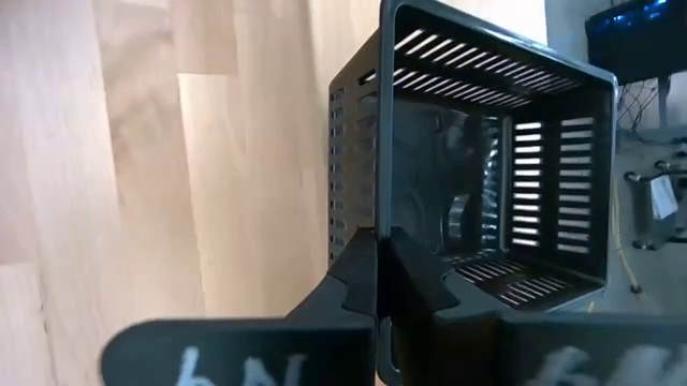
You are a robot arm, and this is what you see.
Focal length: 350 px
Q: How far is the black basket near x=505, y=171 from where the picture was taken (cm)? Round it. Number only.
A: 30
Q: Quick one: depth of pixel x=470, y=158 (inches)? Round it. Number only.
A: 11
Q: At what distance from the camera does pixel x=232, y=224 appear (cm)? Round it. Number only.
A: 28
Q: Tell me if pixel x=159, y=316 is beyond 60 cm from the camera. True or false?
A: False.
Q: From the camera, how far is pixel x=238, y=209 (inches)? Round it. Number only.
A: 11
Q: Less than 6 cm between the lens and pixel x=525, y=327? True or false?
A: True.
